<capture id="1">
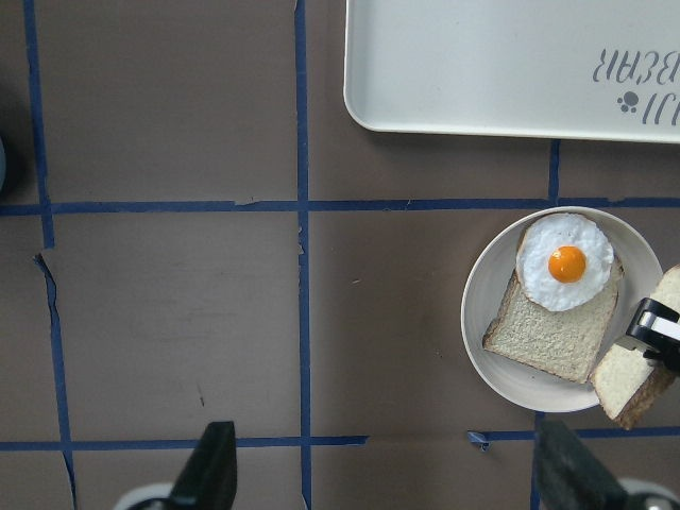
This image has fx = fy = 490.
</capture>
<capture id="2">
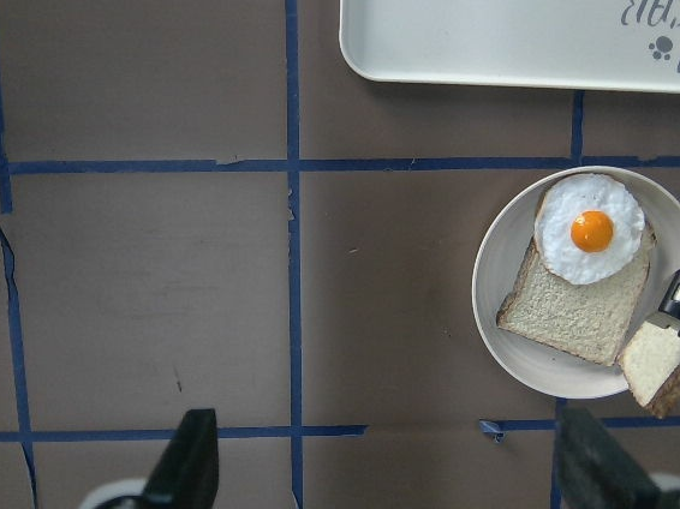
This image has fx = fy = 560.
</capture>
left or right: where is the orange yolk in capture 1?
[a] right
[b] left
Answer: a
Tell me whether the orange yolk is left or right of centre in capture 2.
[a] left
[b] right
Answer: b
